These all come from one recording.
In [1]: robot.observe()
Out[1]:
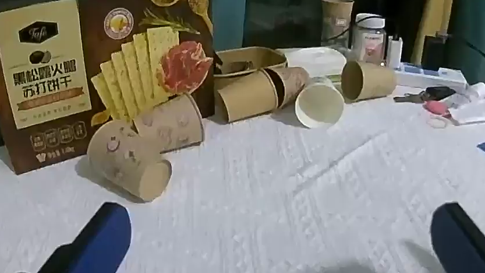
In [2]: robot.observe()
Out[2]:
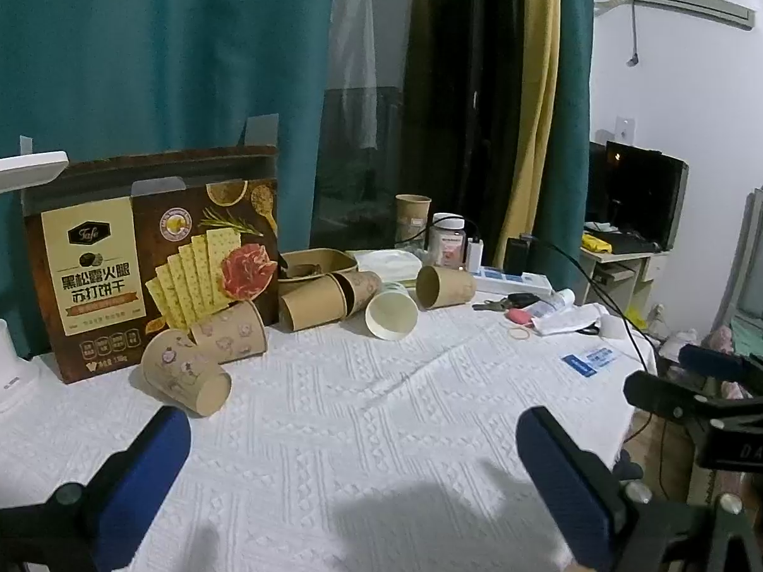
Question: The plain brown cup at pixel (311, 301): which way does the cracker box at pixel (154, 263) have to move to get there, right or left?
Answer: right

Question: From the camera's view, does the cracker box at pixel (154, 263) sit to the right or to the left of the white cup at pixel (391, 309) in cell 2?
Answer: left

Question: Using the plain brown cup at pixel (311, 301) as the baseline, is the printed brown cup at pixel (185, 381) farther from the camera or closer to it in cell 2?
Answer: closer

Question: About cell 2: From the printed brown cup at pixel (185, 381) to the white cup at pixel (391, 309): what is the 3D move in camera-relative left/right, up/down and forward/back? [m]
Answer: right by 0.226, up by 0.067 and forward by 0.186

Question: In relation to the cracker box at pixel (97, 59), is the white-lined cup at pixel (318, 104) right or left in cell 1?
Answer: right

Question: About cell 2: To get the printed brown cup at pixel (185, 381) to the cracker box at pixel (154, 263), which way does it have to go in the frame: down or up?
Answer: up

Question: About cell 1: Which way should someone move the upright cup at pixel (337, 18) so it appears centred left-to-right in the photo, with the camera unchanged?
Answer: left

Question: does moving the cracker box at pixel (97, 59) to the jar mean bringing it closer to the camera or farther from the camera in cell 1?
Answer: farther

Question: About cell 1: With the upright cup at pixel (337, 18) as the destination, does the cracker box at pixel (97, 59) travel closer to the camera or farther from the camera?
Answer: farther

